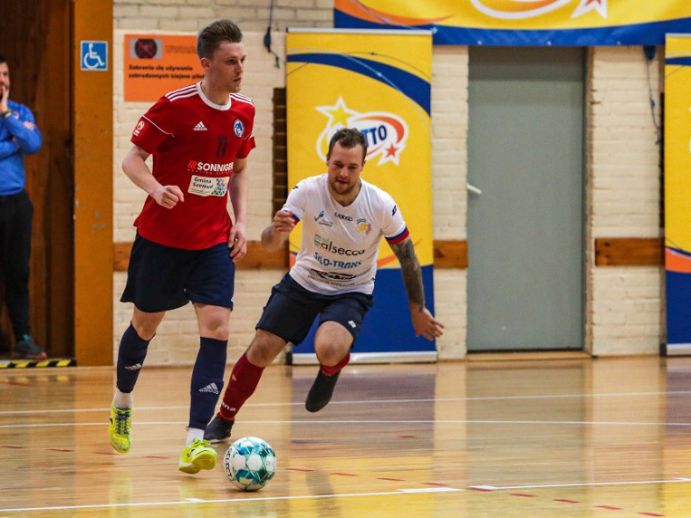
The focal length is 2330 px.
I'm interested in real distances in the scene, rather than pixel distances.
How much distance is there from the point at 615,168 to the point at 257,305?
11.5 ft

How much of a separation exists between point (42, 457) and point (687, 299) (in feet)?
35.1

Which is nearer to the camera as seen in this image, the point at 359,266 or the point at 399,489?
the point at 399,489

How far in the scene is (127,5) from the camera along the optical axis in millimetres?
18884

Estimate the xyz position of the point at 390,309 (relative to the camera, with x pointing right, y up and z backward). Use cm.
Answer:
(38, -42, -1952)

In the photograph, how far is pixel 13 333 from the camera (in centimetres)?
2069

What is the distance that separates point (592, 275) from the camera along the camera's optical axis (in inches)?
805

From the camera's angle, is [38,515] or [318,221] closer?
[38,515]

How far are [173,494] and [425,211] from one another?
10.9 m

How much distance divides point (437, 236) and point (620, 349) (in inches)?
79.2

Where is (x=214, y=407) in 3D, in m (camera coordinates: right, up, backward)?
(-0.57, -0.64, -10.10)

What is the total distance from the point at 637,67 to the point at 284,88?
327cm

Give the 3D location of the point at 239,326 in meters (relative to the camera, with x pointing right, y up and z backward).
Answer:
(-0.88, -0.56, -19.26)

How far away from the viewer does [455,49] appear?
19894 millimetres

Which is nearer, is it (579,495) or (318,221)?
(579,495)

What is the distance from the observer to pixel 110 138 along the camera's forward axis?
62.3 feet

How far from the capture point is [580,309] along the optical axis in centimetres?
2079

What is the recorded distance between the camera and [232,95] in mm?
10537

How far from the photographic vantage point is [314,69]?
19.2 meters

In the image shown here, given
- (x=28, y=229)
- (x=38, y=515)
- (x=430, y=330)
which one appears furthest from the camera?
(x=28, y=229)

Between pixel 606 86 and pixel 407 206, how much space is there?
2.23m

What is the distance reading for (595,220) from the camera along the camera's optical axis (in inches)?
804

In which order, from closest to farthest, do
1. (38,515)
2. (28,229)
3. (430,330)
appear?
(38,515), (430,330), (28,229)
